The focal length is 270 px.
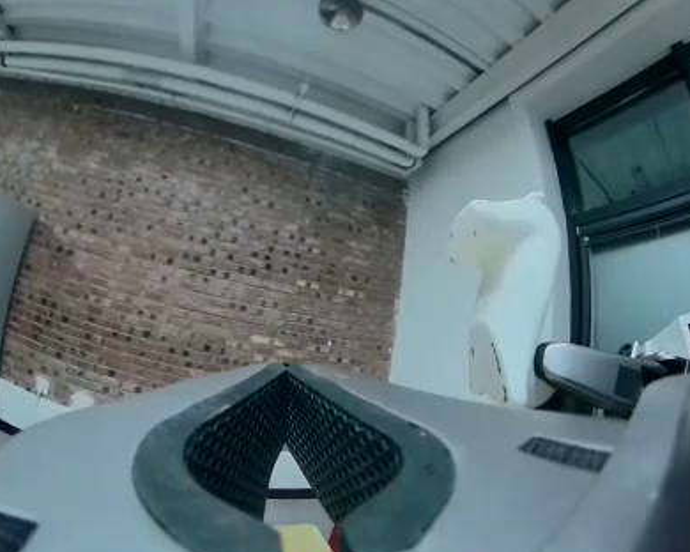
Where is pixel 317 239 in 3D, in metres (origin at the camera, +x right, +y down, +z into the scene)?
(-0.184, -0.248, 1.821)

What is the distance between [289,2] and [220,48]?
0.603 meters

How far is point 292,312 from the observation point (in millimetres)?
1708

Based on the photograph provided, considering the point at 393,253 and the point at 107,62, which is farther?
the point at 393,253

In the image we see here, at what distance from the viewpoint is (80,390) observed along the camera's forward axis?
41.53 inches

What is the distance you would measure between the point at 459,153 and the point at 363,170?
0.729 m

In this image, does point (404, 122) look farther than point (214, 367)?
Yes

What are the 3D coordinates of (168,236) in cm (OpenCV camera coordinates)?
(-104.4, -21.7, 135.6)

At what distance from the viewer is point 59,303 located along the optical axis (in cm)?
101.4

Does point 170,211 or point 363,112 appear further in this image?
point 363,112

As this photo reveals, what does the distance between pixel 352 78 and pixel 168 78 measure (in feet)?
4.040

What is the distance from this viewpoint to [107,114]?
1.133 meters

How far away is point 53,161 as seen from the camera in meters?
0.965

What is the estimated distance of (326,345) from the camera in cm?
180.4

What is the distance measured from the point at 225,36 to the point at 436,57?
4.434ft

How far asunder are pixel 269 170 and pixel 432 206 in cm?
121.5

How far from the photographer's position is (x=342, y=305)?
1.876m

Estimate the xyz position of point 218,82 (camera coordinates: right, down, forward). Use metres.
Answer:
(-0.686, -1.116, 1.164)

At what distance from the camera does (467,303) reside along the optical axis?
1.575m

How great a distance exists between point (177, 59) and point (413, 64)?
159.2 cm

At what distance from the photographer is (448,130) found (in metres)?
1.730
